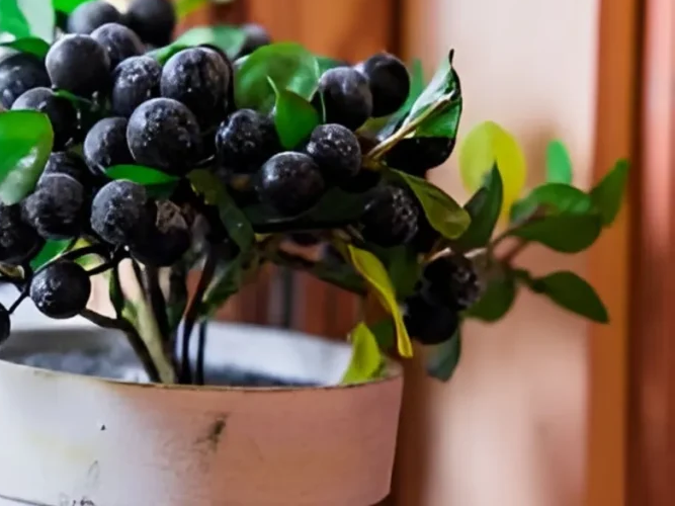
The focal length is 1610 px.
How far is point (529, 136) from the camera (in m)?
0.619
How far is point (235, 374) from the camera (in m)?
0.602
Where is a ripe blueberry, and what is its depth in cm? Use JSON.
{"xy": [197, 83], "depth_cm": 47.5}
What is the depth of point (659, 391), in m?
0.561
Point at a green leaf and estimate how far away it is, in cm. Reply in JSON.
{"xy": [382, 293], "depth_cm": 49.9}
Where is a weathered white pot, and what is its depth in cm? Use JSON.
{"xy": [167, 428], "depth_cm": 48.2}
